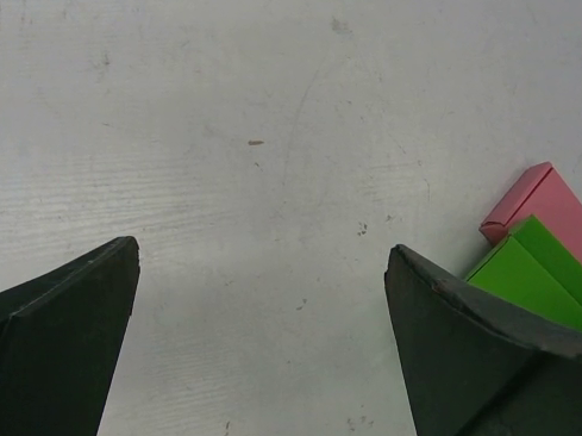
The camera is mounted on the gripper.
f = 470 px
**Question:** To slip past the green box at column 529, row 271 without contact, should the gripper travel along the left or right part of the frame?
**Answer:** left

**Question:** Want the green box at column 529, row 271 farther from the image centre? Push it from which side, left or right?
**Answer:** left

